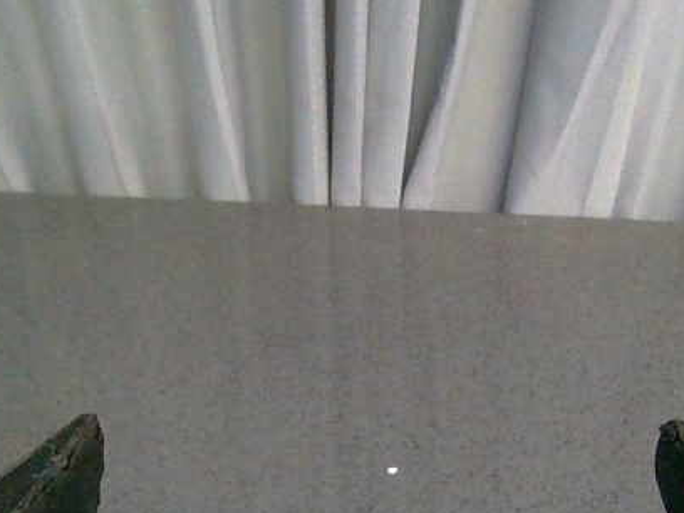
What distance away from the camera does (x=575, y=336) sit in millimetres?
499

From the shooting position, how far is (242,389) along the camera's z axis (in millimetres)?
450

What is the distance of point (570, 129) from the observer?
59.3 cm

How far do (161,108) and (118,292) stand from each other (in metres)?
0.228

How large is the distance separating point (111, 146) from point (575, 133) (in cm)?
46.0

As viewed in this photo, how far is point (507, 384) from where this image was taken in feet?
1.478

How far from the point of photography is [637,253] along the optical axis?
60.1 centimetres

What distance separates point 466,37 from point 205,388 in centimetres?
36.1

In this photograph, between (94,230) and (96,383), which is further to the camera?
(94,230)

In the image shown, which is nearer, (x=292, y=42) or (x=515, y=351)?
(x=515, y=351)

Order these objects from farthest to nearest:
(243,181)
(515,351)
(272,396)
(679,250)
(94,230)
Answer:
(243,181) → (94,230) → (679,250) → (515,351) → (272,396)

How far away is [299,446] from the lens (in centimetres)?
40.2

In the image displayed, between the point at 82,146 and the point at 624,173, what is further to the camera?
the point at 82,146

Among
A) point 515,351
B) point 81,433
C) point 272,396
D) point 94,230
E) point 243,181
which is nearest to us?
point 81,433

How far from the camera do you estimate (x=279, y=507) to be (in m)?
0.363

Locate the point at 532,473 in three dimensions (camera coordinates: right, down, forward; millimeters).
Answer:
(110, 126, 382)

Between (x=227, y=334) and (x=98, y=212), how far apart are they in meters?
0.276

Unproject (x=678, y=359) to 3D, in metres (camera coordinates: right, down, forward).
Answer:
(0.237, 0.073, 0.471)

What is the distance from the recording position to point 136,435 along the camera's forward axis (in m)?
0.412

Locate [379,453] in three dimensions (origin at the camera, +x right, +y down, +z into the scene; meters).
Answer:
(0.023, 0.119, 0.398)

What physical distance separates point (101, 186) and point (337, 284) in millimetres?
328

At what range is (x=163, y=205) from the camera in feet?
2.319

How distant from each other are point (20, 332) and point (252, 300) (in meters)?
0.181
